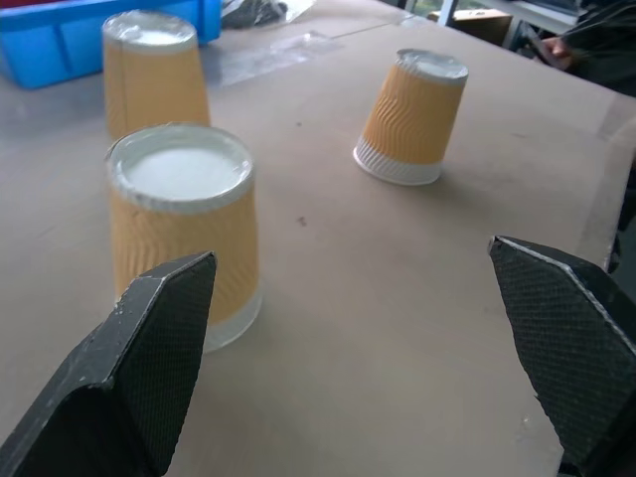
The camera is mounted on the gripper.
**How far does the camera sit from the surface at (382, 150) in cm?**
30.4 cm

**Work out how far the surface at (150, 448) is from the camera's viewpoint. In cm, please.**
6.3 cm

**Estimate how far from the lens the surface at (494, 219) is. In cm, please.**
29.6 cm

